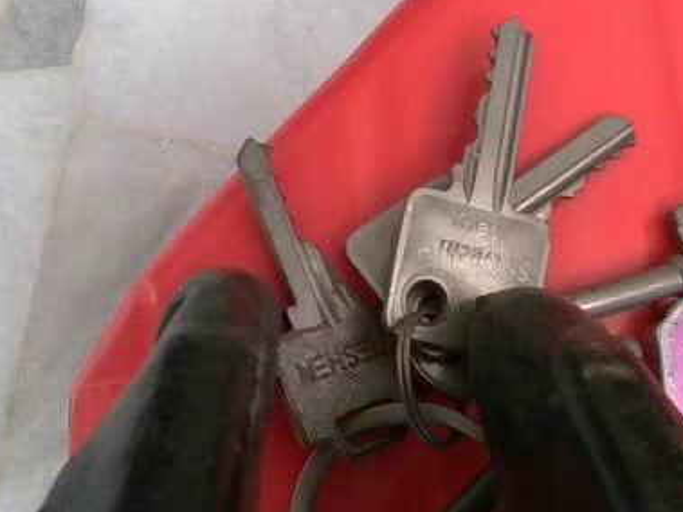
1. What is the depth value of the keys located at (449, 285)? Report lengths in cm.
It's 10.9cm away.
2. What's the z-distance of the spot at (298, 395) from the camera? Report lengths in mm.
Estimated at 103mm.
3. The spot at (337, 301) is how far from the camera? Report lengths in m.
About 0.109m from the camera.
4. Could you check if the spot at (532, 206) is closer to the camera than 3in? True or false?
False
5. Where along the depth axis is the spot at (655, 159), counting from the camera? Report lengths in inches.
4.8in from the camera.
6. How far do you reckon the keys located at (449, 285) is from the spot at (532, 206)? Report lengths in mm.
Roughly 19mm.
